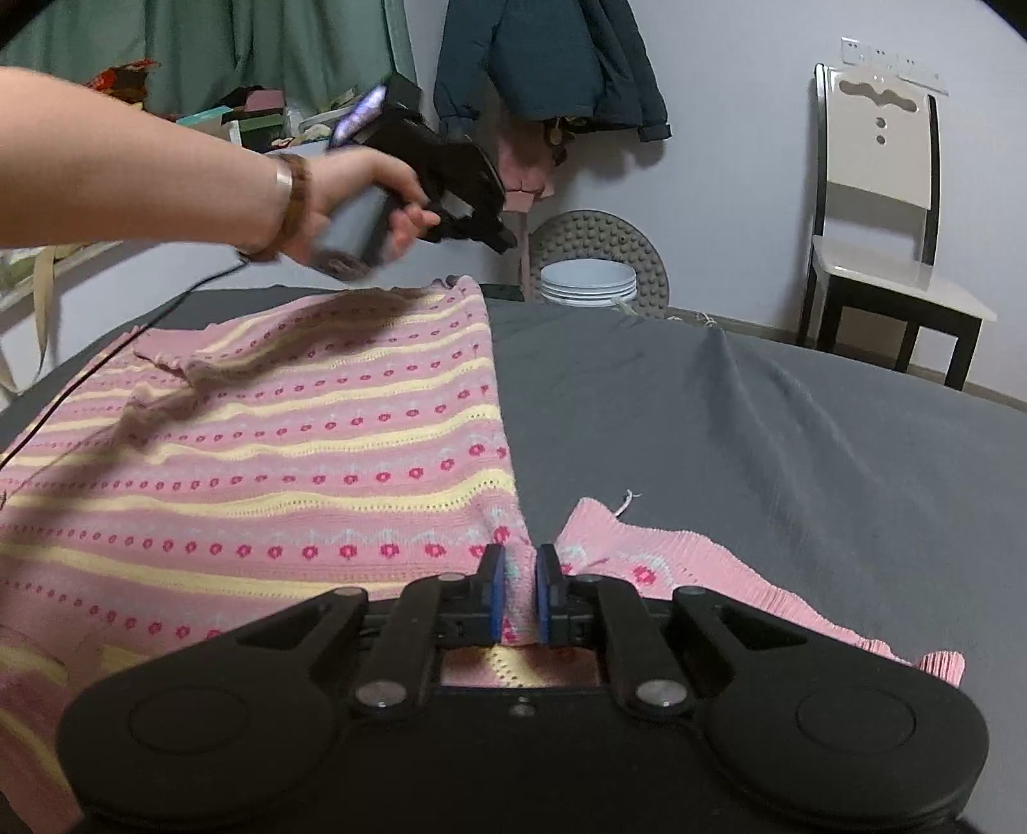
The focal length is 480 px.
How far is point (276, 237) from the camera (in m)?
0.231
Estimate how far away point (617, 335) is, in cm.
32.5
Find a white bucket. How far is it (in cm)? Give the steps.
Pixel: (588, 282)
Opposite edges: (539, 283), (637, 283)
Span in the image = 637 − 539 = 98 px
True span ≈ 23.7 cm
Depth = focal length × true span / span in the image = 480 × 23.7 / 98 = 116.1 cm
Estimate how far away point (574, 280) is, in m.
1.109
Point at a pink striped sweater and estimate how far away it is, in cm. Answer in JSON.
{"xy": [289, 448], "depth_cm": 23.9}
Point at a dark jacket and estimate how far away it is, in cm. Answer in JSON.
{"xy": [544, 57], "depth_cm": 79.5}
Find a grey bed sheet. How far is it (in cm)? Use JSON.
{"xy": [770, 437], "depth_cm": 22.1}
